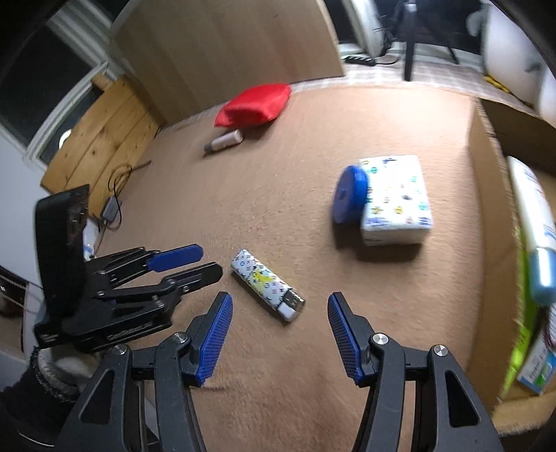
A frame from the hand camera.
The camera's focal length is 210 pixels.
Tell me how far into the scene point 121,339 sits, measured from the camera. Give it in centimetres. 9.8 cm
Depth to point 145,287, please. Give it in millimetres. 134 mm
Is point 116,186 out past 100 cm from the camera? No
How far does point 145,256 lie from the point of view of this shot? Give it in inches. 7.2 in
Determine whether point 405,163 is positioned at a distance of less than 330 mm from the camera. Yes
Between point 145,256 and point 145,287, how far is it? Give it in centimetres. 6.3 cm
